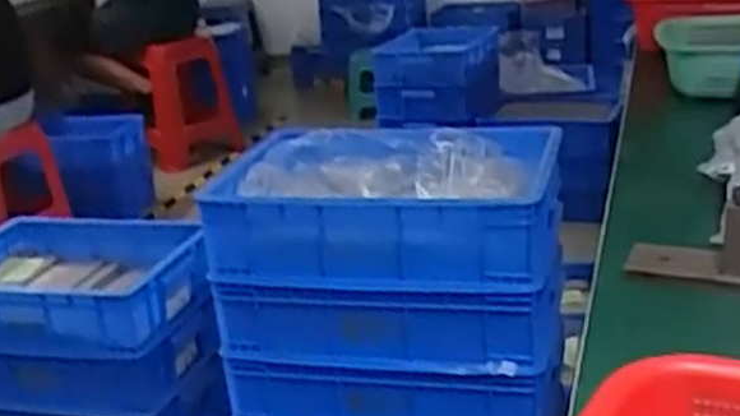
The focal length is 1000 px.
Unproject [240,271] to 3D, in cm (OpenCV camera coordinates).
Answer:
(-15.4, 7.5, 119.3)

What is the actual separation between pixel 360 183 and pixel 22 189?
177.5 centimetres

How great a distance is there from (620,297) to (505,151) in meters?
0.549

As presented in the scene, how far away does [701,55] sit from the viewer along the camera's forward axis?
1.279m

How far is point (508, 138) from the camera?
137.0 cm

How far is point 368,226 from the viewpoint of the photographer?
3.697 ft

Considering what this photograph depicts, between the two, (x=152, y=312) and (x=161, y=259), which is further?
(x=161, y=259)

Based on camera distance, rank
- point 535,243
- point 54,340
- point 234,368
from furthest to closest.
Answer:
1. point 54,340
2. point 234,368
3. point 535,243

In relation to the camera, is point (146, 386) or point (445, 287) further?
point (146, 386)

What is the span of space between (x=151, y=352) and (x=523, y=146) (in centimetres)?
64.4

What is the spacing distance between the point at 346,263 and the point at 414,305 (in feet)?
0.301

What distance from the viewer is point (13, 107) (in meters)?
2.556

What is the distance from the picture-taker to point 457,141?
4.251 feet

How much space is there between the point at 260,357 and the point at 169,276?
43.1 centimetres

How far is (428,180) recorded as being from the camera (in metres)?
1.258

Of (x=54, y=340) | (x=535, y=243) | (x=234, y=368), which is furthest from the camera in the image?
(x=54, y=340)

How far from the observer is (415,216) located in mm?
1110

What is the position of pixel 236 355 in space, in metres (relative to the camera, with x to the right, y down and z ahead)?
(-0.164, 0.181, 1.230)

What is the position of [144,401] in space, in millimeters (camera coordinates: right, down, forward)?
(-342, 294, 1515)

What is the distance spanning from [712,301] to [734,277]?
2.7cm

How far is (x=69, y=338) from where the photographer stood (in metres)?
1.484

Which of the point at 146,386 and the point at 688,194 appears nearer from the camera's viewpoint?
the point at 688,194

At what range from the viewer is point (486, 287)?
112.3 cm
